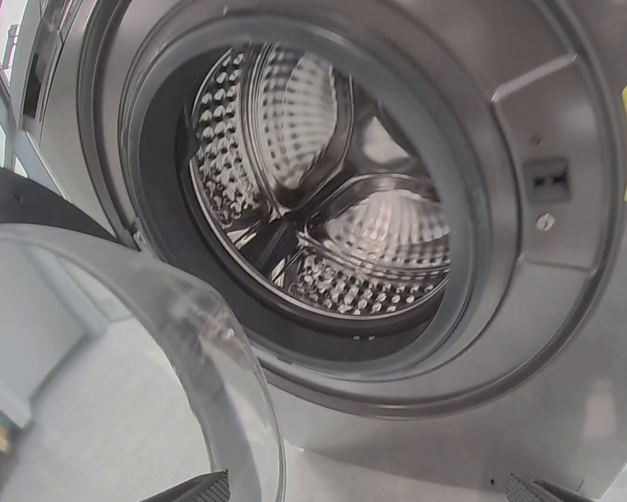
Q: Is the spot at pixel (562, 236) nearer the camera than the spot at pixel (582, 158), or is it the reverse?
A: The spot at pixel (582, 158)
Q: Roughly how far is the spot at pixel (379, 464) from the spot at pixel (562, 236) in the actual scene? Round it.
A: Approximately 46 centimetres
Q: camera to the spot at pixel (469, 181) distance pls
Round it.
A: Approximately 13 centimetres
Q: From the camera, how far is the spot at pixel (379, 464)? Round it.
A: Approximately 41 centimetres
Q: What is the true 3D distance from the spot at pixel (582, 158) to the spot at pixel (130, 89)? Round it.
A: Approximately 26 centimetres
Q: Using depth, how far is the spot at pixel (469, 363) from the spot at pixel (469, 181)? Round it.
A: Approximately 15 centimetres
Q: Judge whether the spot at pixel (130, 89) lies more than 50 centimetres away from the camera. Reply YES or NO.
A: NO
